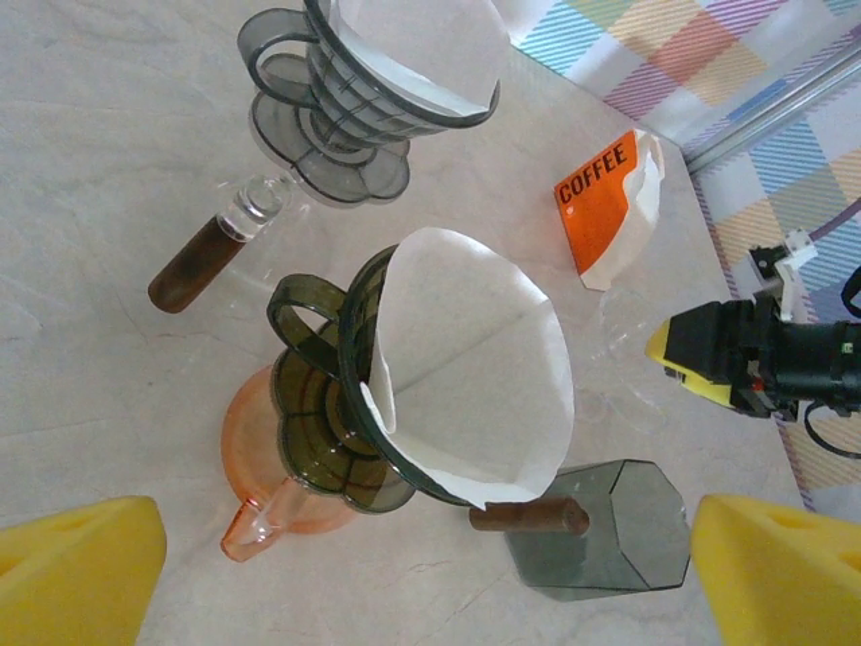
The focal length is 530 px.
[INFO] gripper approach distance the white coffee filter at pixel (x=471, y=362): 0.139 metres
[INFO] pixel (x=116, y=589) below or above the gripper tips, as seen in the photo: below
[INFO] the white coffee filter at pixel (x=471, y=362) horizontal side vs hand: right
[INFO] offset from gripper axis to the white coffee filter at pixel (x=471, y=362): 0.022 metres right, 0.048 metres down
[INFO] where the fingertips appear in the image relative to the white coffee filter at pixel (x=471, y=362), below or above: below
